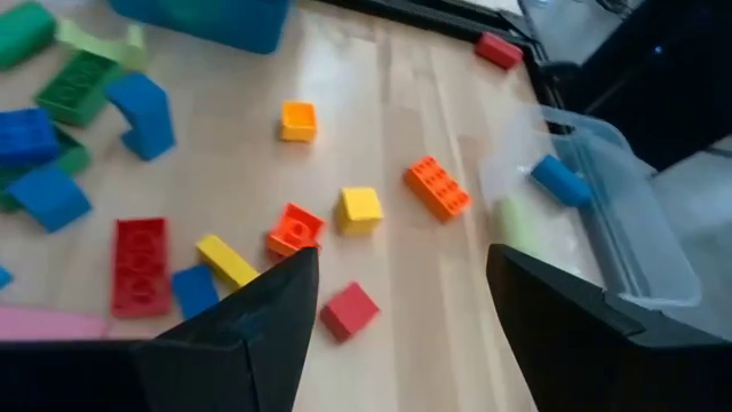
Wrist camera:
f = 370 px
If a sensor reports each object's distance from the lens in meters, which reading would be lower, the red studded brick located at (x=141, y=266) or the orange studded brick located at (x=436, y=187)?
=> the red studded brick
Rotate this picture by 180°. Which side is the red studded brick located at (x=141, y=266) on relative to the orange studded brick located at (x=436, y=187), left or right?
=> right
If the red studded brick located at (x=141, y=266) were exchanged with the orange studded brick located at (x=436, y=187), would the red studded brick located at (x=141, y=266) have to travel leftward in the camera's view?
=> no
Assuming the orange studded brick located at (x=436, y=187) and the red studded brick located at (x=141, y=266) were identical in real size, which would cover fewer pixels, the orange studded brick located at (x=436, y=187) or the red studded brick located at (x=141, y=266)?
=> the orange studded brick
